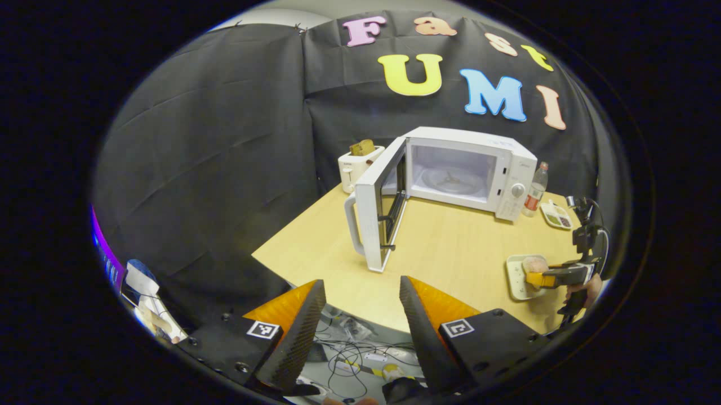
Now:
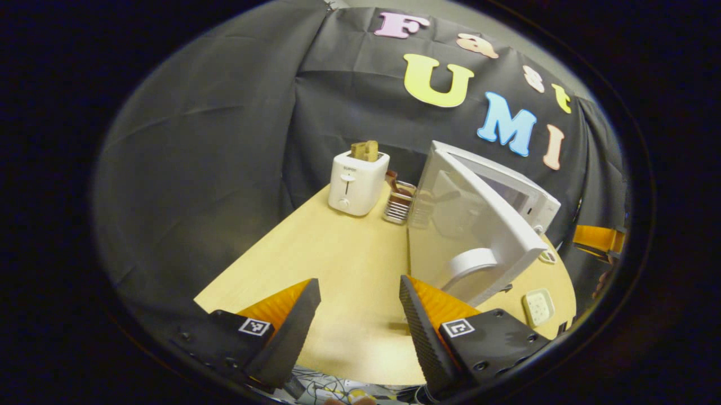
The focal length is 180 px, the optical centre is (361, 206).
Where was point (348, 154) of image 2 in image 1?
[349, 153]
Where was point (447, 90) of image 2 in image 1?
[424, 79]
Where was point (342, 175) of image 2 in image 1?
[344, 169]
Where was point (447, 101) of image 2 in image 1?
[427, 89]
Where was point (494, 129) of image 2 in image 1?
[481, 102]
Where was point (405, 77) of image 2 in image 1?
[385, 78]
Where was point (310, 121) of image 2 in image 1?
[327, 131]
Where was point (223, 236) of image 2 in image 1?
[277, 225]
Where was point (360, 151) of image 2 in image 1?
[356, 150]
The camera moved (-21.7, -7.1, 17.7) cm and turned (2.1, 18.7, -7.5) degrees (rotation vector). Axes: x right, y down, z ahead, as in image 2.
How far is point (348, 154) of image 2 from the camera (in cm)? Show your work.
Match in image 1: (349, 153)
Lens distortion: too large to triangulate
Estimated depth ≈ 53.4 cm
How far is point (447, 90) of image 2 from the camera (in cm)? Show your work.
Match in image 1: (424, 79)
Lens distortion: too large to triangulate
Estimated depth ≈ 61.0 cm
